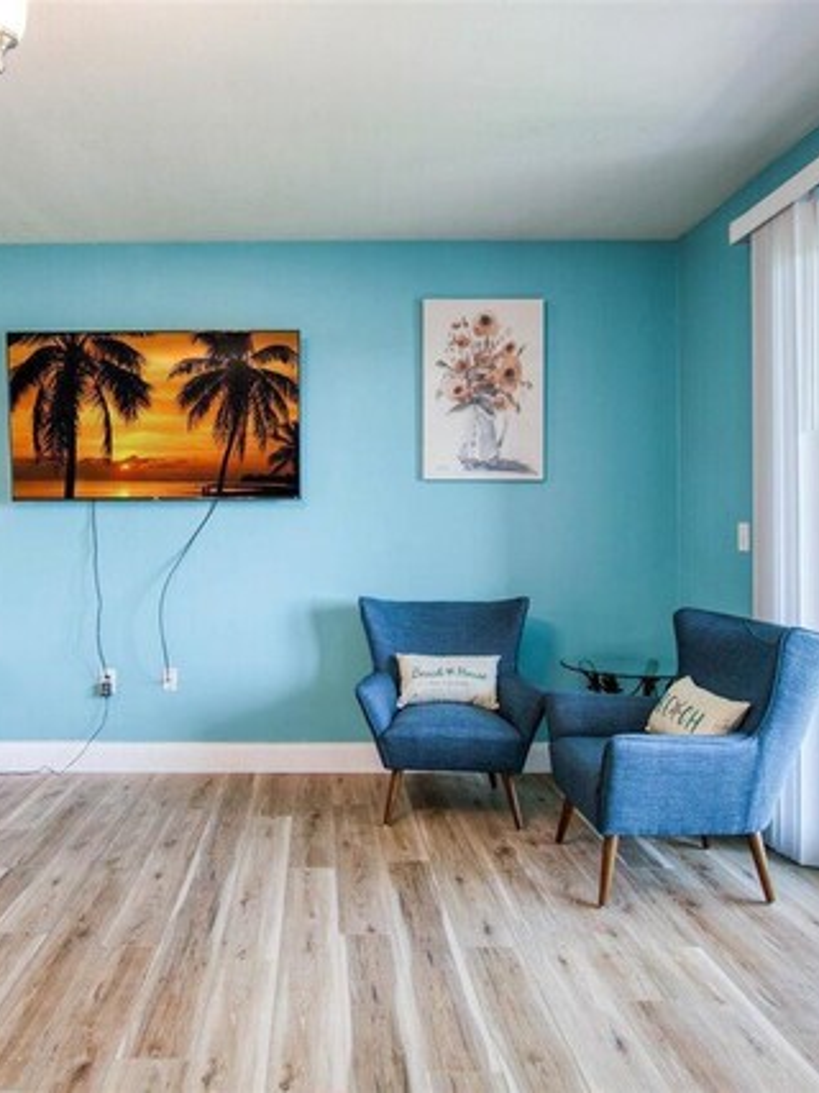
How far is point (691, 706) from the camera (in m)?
2.551
